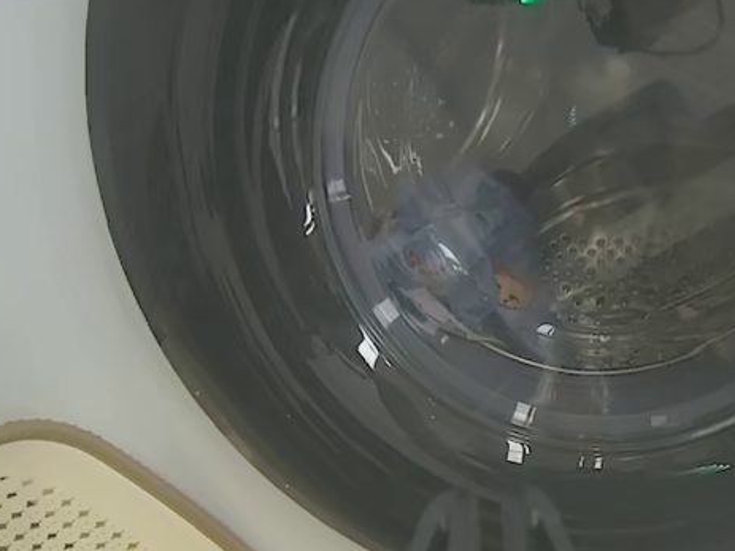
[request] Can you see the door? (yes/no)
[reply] yes
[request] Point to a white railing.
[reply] not in this picture
